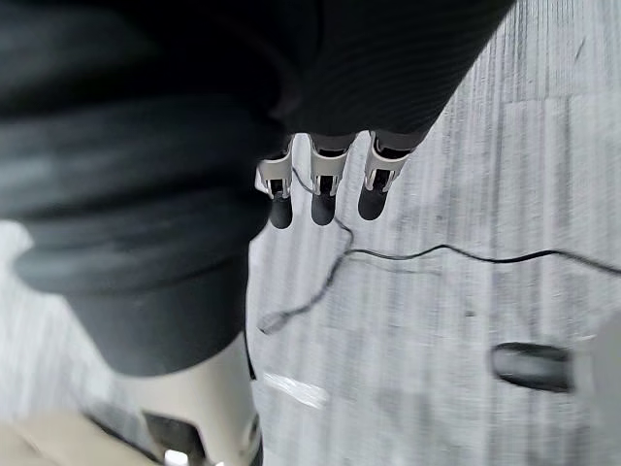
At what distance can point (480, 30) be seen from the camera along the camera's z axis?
0.061 m

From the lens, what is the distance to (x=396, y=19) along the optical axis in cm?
5.4

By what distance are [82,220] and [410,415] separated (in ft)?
2.018

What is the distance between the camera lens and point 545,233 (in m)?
0.484

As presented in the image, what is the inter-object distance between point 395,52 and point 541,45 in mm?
696

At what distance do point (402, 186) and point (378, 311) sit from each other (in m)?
0.255

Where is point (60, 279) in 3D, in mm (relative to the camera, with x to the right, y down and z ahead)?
(-43, 6, 52)

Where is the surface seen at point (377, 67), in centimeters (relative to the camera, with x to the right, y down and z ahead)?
(1.6, -3.9, 6.3)

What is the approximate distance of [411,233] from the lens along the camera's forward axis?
0.576 m

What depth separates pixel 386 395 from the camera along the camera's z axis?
0.551 meters

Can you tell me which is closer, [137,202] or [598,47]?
[137,202]

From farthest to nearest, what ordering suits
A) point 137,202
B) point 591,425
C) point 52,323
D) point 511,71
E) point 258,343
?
1. point 52,323
2. point 258,343
3. point 511,71
4. point 591,425
5. point 137,202

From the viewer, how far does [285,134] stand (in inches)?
2.80

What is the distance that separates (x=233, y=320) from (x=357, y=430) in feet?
2.013

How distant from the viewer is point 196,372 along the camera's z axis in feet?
0.210

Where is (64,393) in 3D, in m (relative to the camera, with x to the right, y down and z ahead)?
(-0.840, 0.523, 1.029)

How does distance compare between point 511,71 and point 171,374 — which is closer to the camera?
point 171,374

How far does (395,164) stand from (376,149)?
0.013 meters

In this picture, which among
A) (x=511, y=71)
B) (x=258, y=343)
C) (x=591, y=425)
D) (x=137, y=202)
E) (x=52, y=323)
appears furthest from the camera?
(x=52, y=323)

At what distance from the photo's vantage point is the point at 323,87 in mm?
68

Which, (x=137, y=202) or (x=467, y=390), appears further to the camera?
(x=467, y=390)

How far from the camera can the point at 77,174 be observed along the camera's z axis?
1.78 inches

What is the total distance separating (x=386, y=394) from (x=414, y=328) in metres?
0.135
